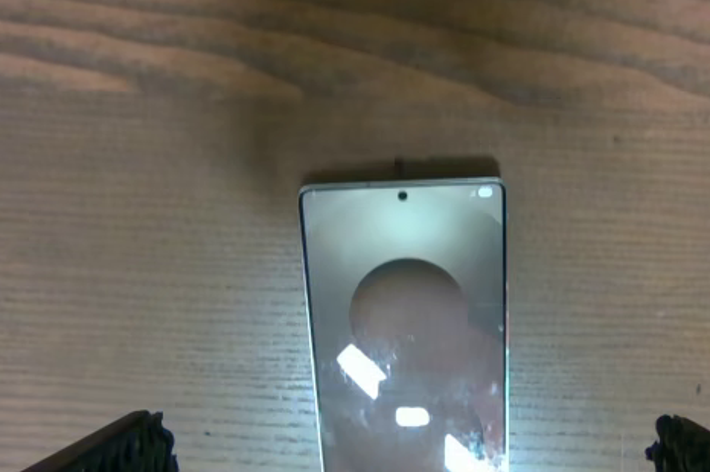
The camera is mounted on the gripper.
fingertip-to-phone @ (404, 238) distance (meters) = 0.102
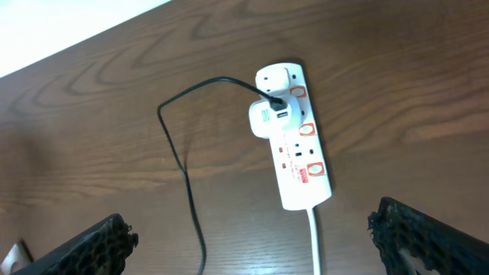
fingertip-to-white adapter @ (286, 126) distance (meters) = 0.230
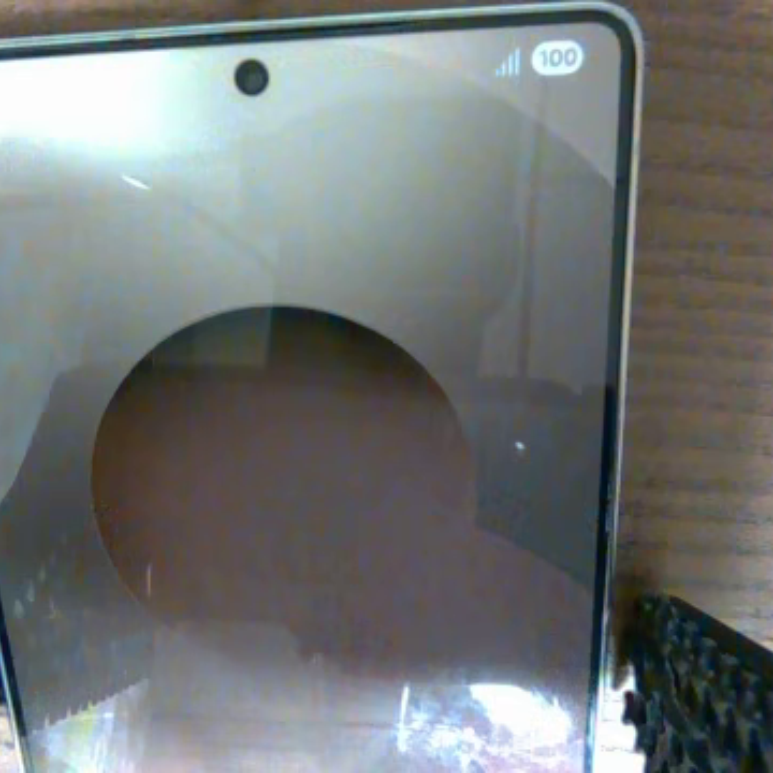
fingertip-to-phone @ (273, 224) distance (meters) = 0.055
